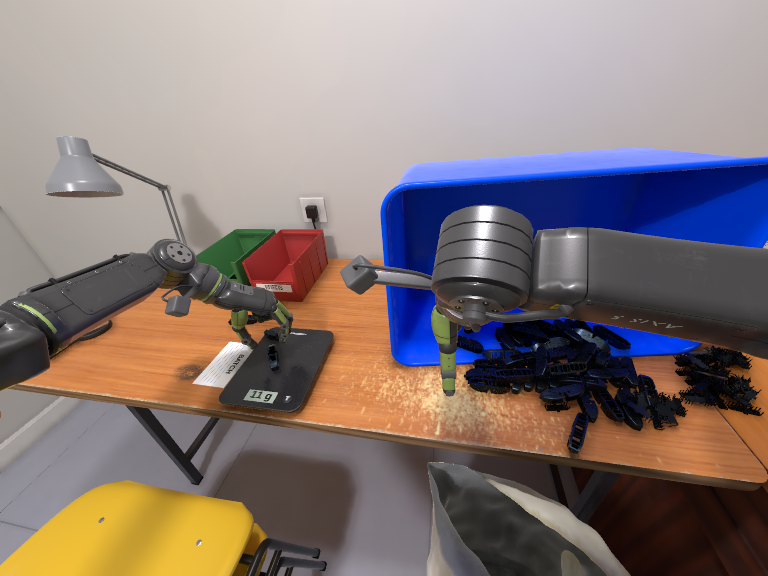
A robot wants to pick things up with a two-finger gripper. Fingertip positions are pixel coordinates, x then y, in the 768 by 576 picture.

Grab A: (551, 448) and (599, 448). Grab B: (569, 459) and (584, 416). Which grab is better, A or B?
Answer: A

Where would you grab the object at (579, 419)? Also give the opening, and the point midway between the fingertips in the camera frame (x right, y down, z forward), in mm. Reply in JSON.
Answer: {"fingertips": [[562, 429], [590, 443]], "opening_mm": 40, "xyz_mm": [305, 235, 481]}

